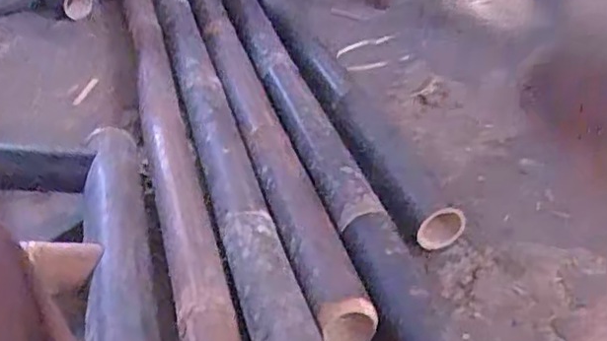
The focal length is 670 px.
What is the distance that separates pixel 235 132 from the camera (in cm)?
108.6

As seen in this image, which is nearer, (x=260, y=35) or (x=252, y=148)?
(x=252, y=148)

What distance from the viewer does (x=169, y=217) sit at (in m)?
0.946

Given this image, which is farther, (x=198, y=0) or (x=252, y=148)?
(x=198, y=0)

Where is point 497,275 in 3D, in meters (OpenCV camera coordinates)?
(0.250, 0.135, 0.869)

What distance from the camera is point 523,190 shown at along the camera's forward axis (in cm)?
104.0

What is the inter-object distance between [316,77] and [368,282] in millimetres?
632

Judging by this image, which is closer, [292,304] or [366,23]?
[292,304]

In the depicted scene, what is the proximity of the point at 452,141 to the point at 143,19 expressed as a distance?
859 millimetres

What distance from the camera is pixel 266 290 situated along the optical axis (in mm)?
772

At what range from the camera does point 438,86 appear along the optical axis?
4.123ft

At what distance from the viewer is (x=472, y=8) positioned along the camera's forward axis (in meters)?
1.604

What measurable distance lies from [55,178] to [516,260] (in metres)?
0.682

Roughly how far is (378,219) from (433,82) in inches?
18.19

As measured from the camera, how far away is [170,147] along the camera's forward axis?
1.090 meters

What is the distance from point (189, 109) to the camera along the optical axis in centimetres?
122.8

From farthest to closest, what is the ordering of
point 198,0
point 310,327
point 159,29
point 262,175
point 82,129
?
1. point 198,0
2. point 159,29
3. point 82,129
4. point 262,175
5. point 310,327

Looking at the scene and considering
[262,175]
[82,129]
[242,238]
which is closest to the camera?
[242,238]

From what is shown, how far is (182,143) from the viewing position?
1126 mm

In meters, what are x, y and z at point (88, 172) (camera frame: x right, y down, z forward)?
(-0.323, 0.004, 0.990)

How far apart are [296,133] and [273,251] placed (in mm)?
307

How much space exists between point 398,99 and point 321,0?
0.470 m

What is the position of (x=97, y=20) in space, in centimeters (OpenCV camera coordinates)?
(-52.1, -38.0, 166.1)
